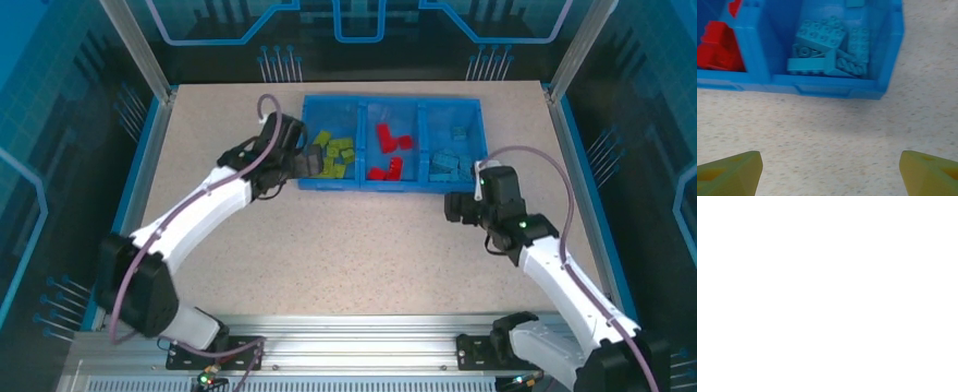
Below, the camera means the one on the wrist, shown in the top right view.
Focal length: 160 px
Input: How far ahead, along the approach direction, is the light blue bricks at pixel 827,49 from the gripper fingers?
Output: Counting only the direction the gripper points, the light blue bricks at pixel 827,49 is ahead of the jaw tips by 16.6 centimeters.
Input: How far laterally do the gripper fingers have to travel to be aligned with the light blue bricks at pixel 827,49?
Output: The horizontal offset in the image from the tool tip to the light blue bricks at pixel 827,49 is 0.3 centimeters left.
